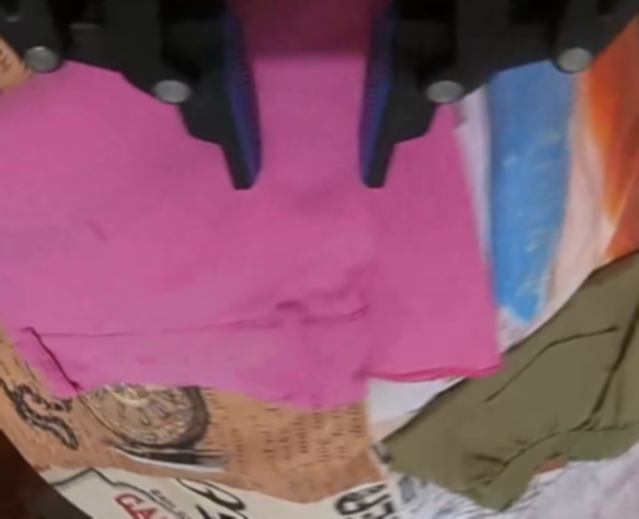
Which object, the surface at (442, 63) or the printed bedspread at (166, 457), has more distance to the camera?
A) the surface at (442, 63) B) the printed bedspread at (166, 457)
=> B) the printed bedspread at (166, 457)
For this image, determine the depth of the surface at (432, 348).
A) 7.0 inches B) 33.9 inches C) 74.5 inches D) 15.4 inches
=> A) 7.0 inches
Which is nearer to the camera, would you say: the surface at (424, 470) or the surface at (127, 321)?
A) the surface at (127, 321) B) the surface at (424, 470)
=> A) the surface at (127, 321)
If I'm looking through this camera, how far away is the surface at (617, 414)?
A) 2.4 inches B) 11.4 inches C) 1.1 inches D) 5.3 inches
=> B) 11.4 inches
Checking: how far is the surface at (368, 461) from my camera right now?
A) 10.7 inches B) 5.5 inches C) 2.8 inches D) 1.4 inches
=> A) 10.7 inches
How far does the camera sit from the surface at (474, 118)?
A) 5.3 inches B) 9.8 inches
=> A) 5.3 inches
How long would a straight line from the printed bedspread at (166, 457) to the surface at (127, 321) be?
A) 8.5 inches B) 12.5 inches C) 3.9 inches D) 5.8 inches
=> D) 5.8 inches
